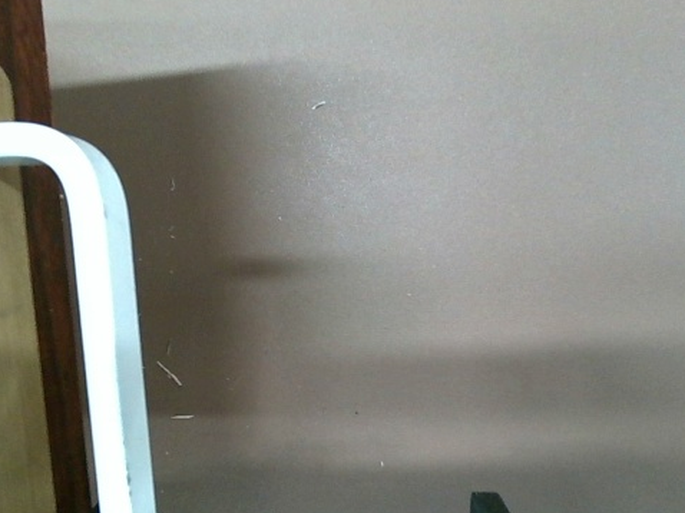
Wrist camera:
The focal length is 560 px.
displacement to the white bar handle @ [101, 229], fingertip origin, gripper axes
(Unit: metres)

0.040 meters left, 0.080 meters up, 0.042 meters back

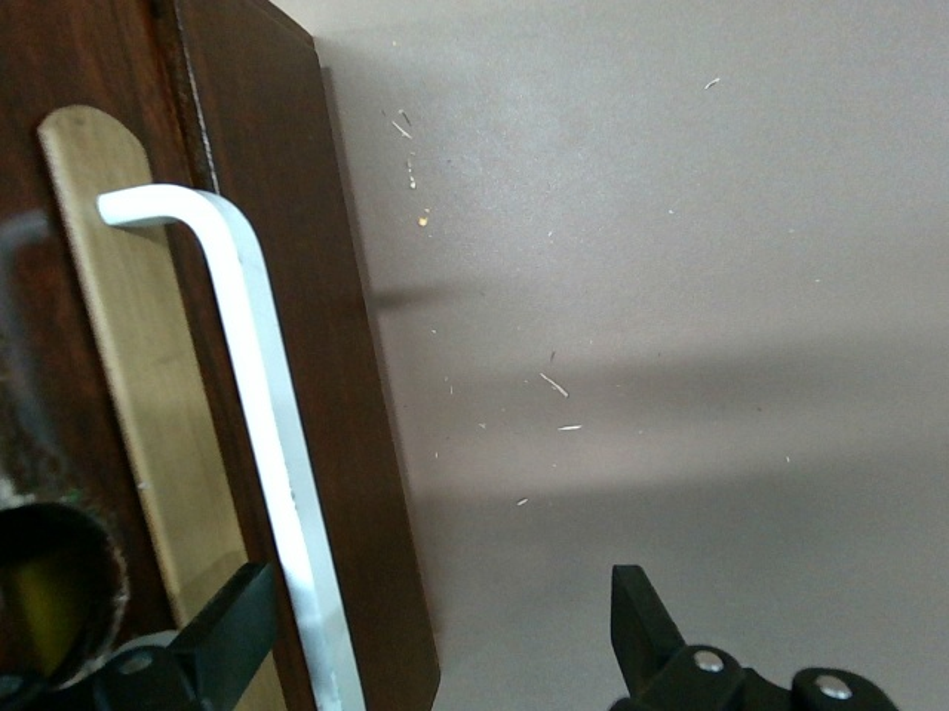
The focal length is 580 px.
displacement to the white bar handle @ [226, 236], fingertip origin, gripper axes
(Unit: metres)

0.048 meters left, 0.094 meters up, 0.024 meters back

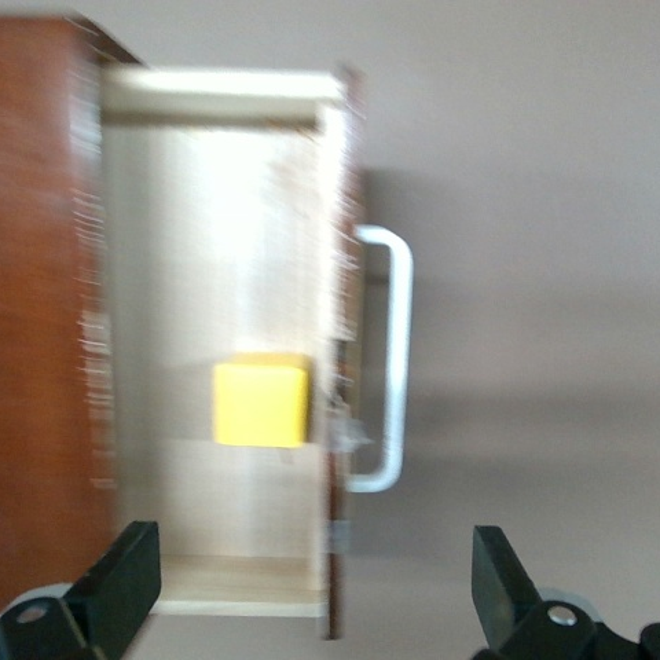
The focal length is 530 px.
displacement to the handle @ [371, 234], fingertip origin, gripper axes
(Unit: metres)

0.024 meters right, 0.112 meters up, 0.199 meters forward

